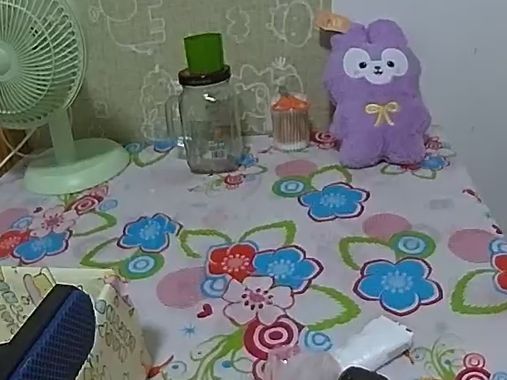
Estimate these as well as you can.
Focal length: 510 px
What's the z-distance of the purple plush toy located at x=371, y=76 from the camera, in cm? 69.7 cm
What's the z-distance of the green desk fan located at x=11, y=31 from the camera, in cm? 54.4 cm
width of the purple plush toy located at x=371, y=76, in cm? 12.2 cm
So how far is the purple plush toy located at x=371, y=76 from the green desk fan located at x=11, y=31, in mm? 480 mm
